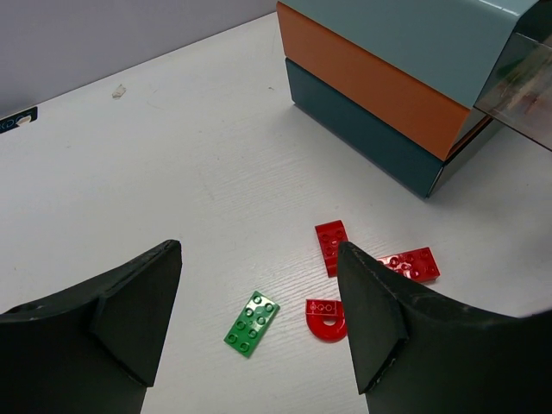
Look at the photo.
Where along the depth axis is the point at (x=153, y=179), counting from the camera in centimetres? Around 48.3 cm.
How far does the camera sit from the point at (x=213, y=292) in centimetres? Depth: 39.7 cm.
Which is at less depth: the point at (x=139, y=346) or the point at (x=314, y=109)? It looks like the point at (x=139, y=346) is nearer.
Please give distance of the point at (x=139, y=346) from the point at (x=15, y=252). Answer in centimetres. Straight line: 49.0 cm.
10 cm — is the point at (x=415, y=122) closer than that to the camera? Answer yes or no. No.
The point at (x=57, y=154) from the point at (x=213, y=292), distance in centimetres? About 36.3 cm, straight-line.
